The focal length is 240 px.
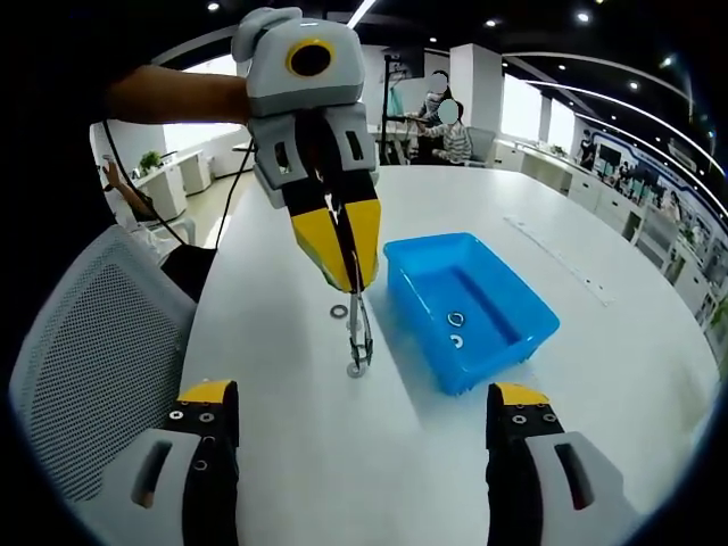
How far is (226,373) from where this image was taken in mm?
187

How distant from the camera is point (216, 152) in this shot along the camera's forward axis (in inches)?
129.63

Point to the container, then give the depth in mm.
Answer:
(501, 342), 213 mm

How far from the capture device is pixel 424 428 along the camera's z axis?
156 millimetres

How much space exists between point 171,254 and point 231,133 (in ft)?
12.775

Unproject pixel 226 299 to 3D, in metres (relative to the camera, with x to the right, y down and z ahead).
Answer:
(-0.173, 0.027, 0.264)

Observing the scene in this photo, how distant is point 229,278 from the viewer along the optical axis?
297 mm

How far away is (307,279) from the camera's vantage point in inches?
11.65

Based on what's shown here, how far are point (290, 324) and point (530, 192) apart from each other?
84.9 cm

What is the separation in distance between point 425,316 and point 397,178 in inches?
22.07

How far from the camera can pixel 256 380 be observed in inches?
7.30

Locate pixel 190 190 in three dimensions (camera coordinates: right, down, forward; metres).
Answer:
(-2.909, -1.456, 3.028)

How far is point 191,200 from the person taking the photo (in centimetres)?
291.0

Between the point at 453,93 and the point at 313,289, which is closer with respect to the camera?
the point at 313,289

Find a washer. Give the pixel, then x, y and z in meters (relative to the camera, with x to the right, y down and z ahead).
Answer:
(358,366), at (-0.006, 0.078, 0.200)

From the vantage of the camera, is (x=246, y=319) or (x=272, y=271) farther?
(x=272, y=271)

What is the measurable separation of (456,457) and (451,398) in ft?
0.175

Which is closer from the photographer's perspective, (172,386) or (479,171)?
(172,386)

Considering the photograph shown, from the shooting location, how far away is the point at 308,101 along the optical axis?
0.124 m

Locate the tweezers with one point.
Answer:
(358, 324)
